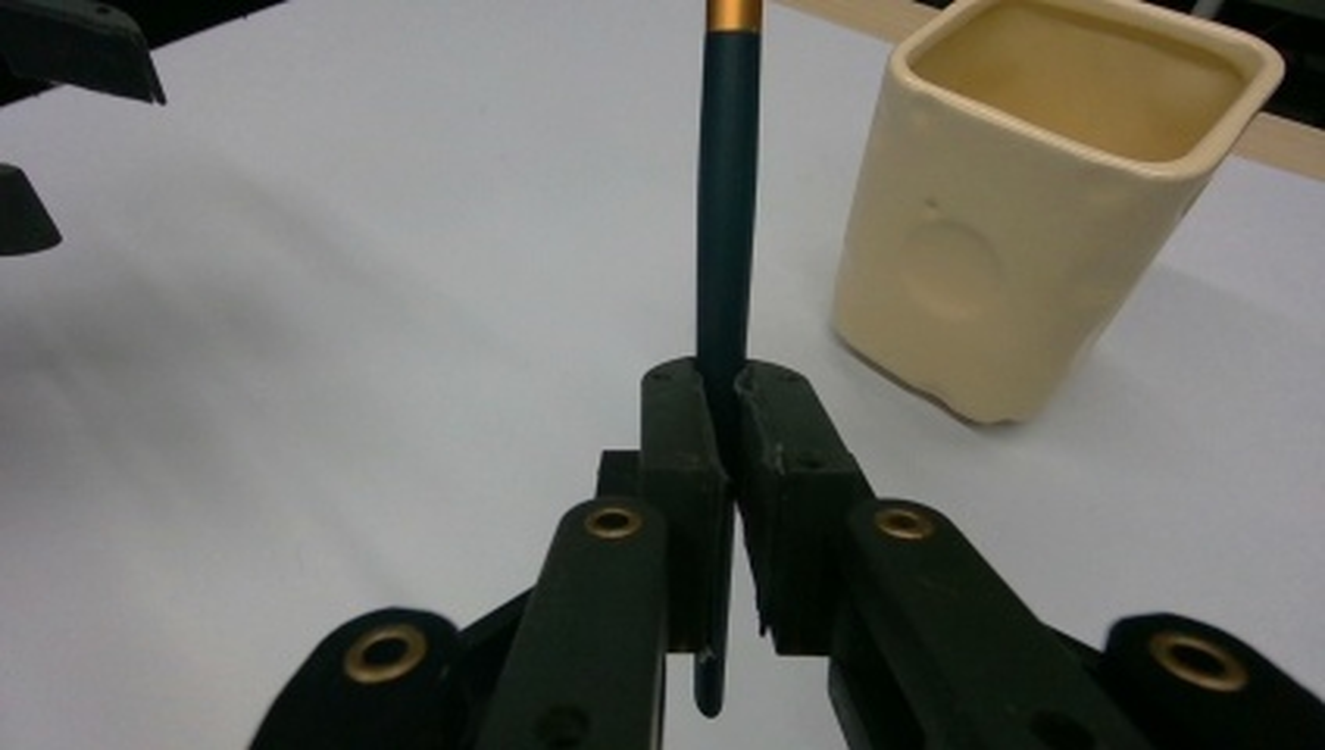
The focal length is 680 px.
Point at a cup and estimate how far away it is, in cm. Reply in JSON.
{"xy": [1064, 114], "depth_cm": 22.1}
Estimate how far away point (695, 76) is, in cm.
38.9
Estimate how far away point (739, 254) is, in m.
0.08
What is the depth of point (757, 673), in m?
0.19
